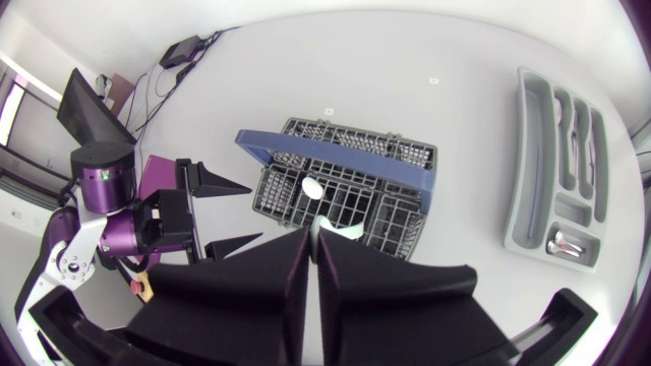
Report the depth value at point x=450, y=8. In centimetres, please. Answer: 43.8 cm.
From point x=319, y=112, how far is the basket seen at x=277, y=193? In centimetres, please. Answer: 23.3 cm.
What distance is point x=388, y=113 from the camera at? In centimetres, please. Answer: 42.3 cm.
